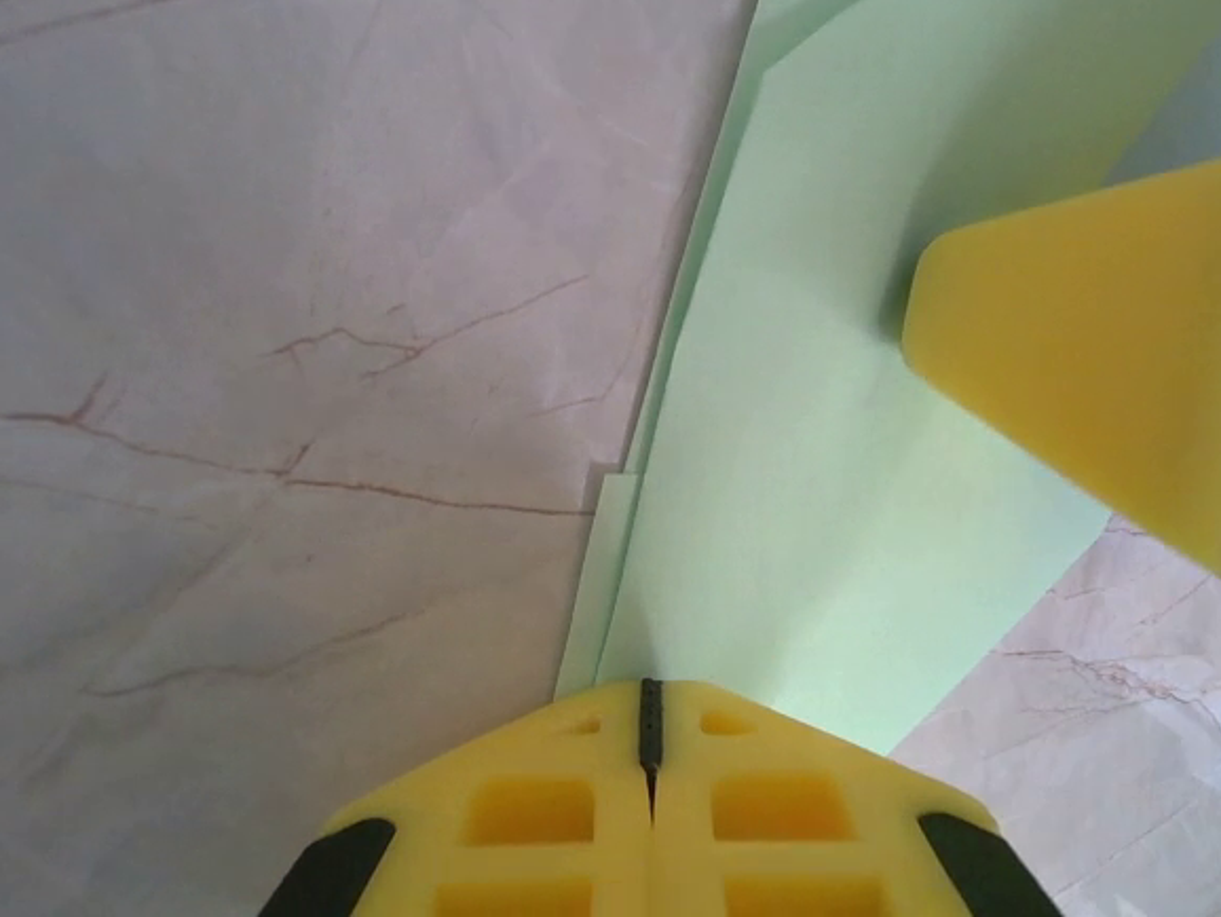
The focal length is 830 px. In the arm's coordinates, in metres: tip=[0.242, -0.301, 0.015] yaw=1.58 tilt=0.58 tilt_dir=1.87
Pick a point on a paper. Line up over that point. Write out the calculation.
Paper: pixel (871, 391)
Spot straight below the gripper: (642, 717)
Offset right in the picture ≈ 0.029 m
Offset up in the picture ≈ 0.035 m
Picture right, in the arm's axes = (cos(yaw), sin(yaw)) = (cos(1.58), sin(1.58)) = (-0.009, 1.000)
Picture up, in the arm's axes = (-sin(yaw), cos(yaw)) = (-1.000, -0.009)
Move = offset right × picture right + offset up × picture up = 0.029 × (-0.009, 1.000) + 0.035 × (-1.000, -0.009) = (-0.035, 0.029) m
Goal = tip + move = (0.242, -0.301) + (-0.035, 0.029) = (0.207, -0.272) m
Distance to move = √((-0.035)² + 0.029²) = 0.045 m
Lined up before moving (within 0.02 m)? 0.045 ≥ 0.02, so no
